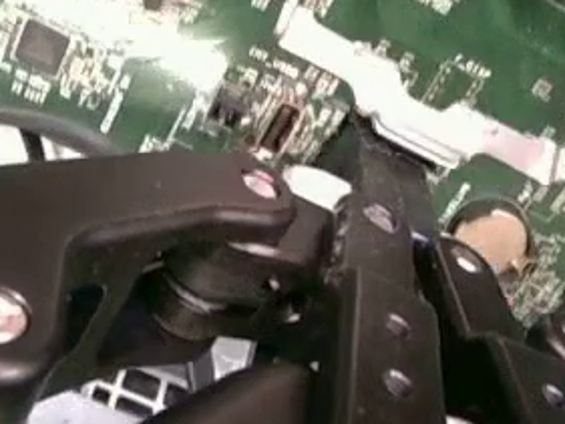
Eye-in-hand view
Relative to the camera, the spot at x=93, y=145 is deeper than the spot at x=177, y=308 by 8.0 cm.
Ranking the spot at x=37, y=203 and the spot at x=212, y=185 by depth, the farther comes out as the spot at x=212, y=185.
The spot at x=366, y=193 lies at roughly 13.7 cm from the camera.
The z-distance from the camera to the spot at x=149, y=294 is 11.2 cm.
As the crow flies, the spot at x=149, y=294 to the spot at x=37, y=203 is 2.8 cm.
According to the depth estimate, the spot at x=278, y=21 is 18.7 cm from the camera.
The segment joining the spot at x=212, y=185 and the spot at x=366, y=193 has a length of 3.6 cm.
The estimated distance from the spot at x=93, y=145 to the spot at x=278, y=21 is 5.3 cm.
